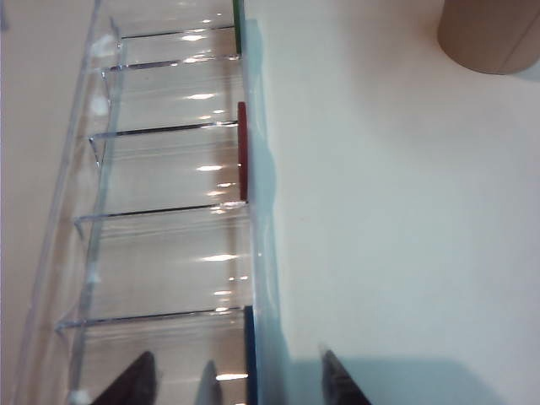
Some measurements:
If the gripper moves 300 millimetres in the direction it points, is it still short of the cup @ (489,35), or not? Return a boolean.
False

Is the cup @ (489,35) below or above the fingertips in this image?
The cup @ (489,35) appears above the fingertips in the image.

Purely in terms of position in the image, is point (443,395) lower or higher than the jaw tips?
In the image, point (443,395) appears lower than the jaw tips.

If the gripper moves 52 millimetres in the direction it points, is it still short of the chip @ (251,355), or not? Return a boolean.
False

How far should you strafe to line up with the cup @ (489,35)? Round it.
Something like 4 inches right.

